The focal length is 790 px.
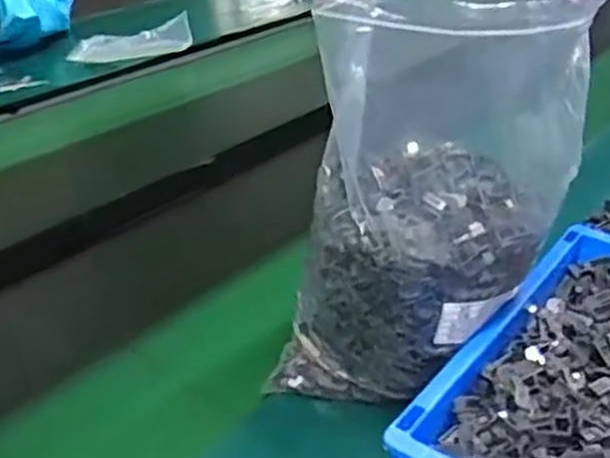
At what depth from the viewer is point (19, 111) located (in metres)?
1.101

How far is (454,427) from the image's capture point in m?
0.494

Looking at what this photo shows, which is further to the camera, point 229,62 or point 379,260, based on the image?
point 229,62

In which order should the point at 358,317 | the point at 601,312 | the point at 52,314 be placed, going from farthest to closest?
the point at 52,314
the point at 601,312
the point at 358,317

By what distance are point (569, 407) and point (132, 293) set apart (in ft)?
1.296

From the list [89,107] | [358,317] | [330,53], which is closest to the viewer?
[330,53]

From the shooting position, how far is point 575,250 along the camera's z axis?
2.098 ft

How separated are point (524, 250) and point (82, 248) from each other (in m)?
0.428

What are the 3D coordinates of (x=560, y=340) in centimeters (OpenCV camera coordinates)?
(18.5, 8.1, 56.0)

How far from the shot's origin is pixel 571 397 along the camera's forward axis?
503 millimetres

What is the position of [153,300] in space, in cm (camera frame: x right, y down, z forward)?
(-13.3, 6.4, 70.7)

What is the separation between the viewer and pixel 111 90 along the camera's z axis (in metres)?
1.128

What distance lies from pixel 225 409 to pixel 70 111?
25.21 inches

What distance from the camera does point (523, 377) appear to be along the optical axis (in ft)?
1.720

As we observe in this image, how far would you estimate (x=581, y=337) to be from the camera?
56.0cm

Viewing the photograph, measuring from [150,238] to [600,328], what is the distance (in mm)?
413

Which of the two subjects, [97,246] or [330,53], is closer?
[330,53]

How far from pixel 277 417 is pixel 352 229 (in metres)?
0.163

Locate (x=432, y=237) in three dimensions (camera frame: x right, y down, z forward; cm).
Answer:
(8.0, 0.6, 49.4)

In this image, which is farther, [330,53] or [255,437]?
[255,437]

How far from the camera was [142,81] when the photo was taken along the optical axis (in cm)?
113.6

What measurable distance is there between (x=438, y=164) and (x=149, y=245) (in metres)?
0.304

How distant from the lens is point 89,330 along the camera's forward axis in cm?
69.7
